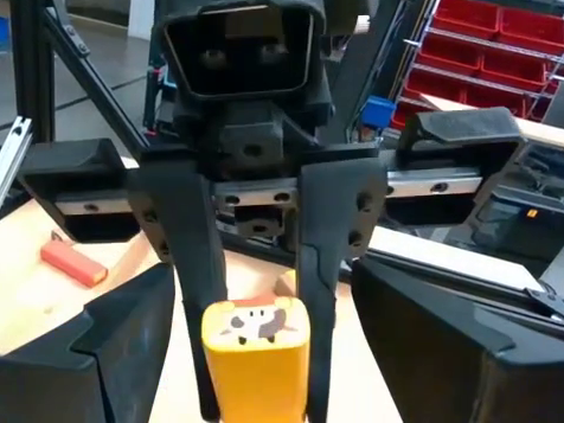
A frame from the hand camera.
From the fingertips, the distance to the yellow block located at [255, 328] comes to 0.025 m.
